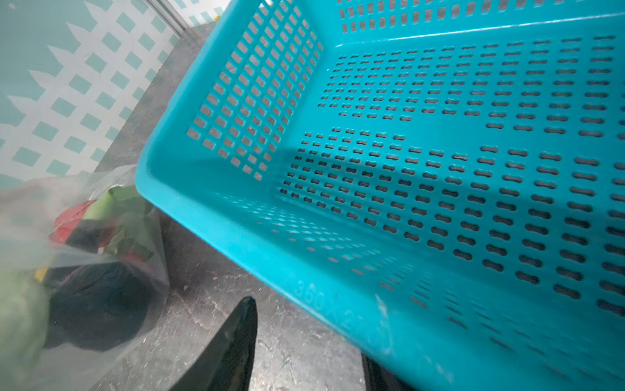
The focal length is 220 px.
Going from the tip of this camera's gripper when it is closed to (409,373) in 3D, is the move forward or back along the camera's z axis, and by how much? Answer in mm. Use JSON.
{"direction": "back", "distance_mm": 41}

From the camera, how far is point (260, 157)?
0.220 metres

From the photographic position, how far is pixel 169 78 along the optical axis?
494 mm

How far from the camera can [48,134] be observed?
48.2cm

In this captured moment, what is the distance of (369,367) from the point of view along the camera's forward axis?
6.6cm

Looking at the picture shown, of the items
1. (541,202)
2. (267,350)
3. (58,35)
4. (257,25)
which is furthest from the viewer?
(58,35)

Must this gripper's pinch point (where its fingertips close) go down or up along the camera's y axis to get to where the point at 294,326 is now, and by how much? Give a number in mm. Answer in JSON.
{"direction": "down", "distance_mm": 50}

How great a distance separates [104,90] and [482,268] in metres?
0.776

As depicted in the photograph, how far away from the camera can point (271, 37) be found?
21.1 centimetres

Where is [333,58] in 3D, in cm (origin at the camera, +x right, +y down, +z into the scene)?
(3.0, -13.9, 25.4)

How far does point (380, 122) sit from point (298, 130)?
0.086 metres

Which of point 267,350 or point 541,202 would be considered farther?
point 267,350

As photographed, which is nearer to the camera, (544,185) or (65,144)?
(544,185)

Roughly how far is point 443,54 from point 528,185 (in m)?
0.125

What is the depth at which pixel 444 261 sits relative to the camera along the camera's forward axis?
13.9 centimetres

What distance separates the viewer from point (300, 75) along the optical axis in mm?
239

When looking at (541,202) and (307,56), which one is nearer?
(541,202)

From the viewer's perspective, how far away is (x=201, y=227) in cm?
10.3

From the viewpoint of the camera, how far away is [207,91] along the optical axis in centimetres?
17.9

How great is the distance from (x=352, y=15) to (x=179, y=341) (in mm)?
347

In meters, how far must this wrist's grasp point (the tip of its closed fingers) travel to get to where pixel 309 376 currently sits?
0.093

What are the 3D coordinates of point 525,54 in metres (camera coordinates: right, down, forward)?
(0.163, -0.092, 0.163)

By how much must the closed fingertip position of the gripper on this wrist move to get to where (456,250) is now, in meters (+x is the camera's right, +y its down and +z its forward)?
(0.097, -0.012, 0.046)

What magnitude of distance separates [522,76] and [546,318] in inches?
5.92

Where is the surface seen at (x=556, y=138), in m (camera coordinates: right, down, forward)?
(0.156, -0.028, 0.137)

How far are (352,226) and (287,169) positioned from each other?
0.089 m

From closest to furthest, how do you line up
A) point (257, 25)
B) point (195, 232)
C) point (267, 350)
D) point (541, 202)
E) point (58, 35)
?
point (195, 232)
point (541, 202)
point (267, 350)
point (257, 25)
point (58, 35)
